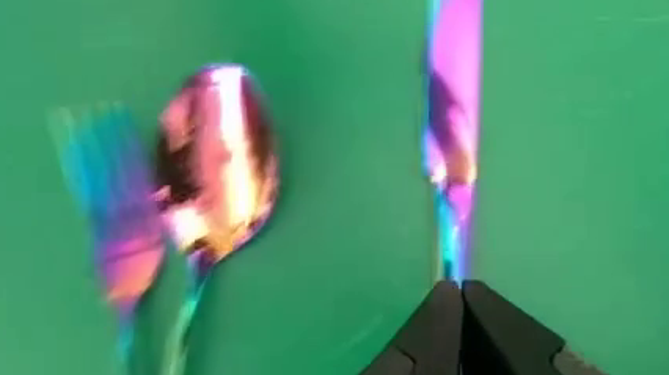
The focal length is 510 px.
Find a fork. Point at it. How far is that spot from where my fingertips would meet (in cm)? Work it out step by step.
Where the fingertips would meet: pixel (461, 295), depth ~ 10.9 cm
Fork: pixel (102, 159), depth ~ 17.5 cm
Ahead = object depth - fingertip depth = 17.5 - 10.9 = 6.6 cm
Right of the fingertips ~ -11.8 cm
Down from the fingertips ~ -3.6 cm
Distance = sqrt(ahead**2 + right**2 + down**2) = sqrt(6.6**2 + (-11.8)**2 + (-3.6)**2) = 14.0 cm
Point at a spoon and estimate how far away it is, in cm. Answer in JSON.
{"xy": [217, 165], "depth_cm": 15.9}
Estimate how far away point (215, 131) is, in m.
0.158
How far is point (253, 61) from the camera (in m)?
0.184
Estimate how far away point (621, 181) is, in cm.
18.3
